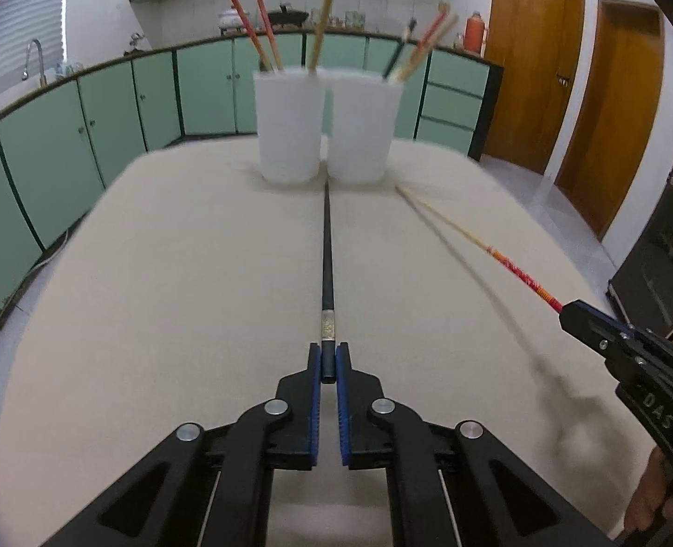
Prompt: Which is the far one, the beige table at (165, 264) or the spot at pixel (420, 353)?
A: the spot at pixel (420, 353)
B: the beige table at (165, 264)
Response: B

Prompt: Which is the far one, the spot at pixel (254, 126) or the black chopstick at (326, 250)?
A: the spot at pixel (254, 126)
B: the black chopstick at (326, 250)
Response: A

Prompt: Which is the far one, the spot at pixel (535, 266) or the spot at pixel (545, 361)?
A: the spot at pixel (545, 361)
B: the spot at pixel (535, 266)
Response: B

Prompt: Which is the far one, the spot at pixel (365, 37) or the spot at pixel (452, 111)?
A: the spot at pixel (452, 111)
B: the spot at pixel (365, 37)
Response: A

